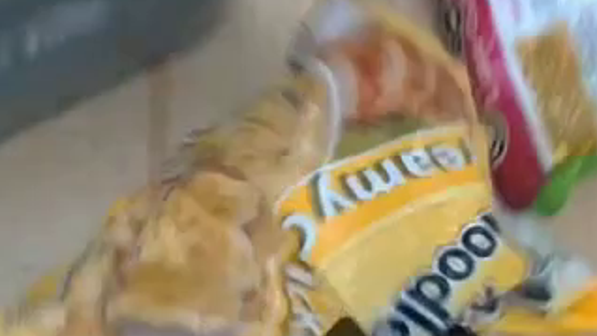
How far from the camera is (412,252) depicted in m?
0.103

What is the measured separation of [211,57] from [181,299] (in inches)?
3.58

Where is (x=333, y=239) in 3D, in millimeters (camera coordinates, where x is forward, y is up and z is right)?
(105, -13, 6)

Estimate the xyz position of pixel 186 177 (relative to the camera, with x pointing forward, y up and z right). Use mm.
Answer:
(120, -2, -22)

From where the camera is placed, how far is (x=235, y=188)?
115mm

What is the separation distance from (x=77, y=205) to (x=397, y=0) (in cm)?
11.2

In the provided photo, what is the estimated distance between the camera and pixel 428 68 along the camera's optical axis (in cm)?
12.4

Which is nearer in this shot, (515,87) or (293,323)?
(293,323)

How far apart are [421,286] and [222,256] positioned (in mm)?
37

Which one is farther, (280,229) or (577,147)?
(577,147)

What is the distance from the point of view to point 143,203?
12.3cm

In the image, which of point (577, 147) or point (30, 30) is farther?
point (30, 30)

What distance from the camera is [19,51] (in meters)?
0.178

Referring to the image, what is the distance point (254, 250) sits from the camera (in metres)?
0.110

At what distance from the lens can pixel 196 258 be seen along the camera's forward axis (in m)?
0.114

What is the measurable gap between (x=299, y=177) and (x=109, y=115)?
88mm

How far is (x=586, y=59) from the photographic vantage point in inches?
5.87

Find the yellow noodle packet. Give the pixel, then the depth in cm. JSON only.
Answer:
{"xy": [291, 263], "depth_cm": 10.6}
